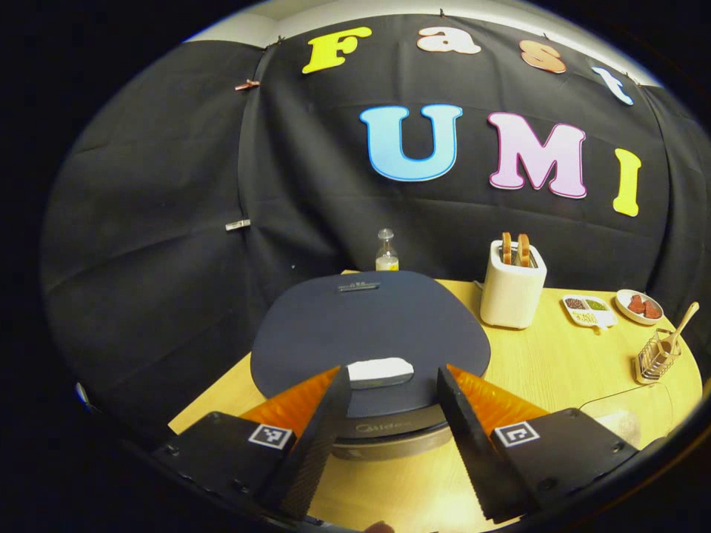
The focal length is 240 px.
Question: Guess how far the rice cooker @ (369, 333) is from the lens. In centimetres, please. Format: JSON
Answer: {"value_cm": 20.8}

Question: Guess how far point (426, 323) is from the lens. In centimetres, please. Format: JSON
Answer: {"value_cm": 21.1}

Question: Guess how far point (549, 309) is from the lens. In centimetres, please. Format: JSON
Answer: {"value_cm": 46.7}

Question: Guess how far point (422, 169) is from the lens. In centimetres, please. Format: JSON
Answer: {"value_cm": 67.5}

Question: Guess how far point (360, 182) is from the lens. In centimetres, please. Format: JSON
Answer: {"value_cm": 76.5}

